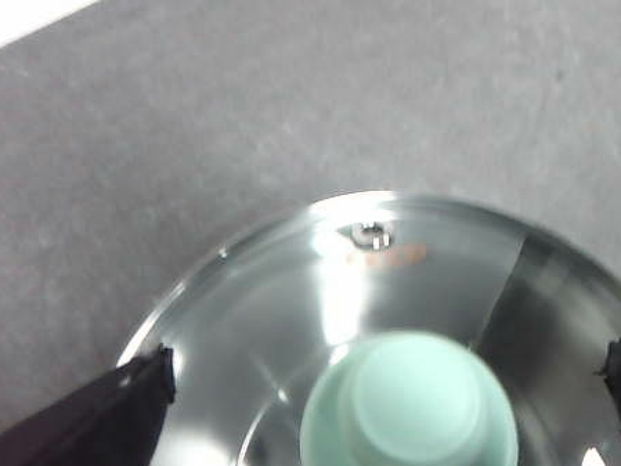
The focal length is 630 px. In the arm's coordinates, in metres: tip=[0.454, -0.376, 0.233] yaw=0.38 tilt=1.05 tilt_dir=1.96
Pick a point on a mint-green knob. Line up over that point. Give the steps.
Mint-green knob: at (411, 434)
Where the gripper would land: (397, 376)
Gap right in the picture ~ 0.003 m
Gap up in the picture ~ -0.011 m
Picture right, in the arm's axes = (cos(yaw), sin(yaw)) = (cos(0.38), sin(0.38)) = (0.929, 0.371)
Picture up, in the arm's axes = (-sin(yaw), cos(yaw)) = (-0.371, 0.929)
Move = gap right * picture right + gap up * picture up = 0.003 * (0.929, 0.371) + (-0.011) * (-0.371, 0.929) = (0.007, -0.009) m
New position = tip + move = (0.454, -0.376) + (0.007, -0.009) = (0.461, -0.385) m
Length of the move = sqrt(0.007**2 + (-0.009)**2) = 0.011 m
Lined up already (within 0.02 m)? 0.011 < 0.02, so yes
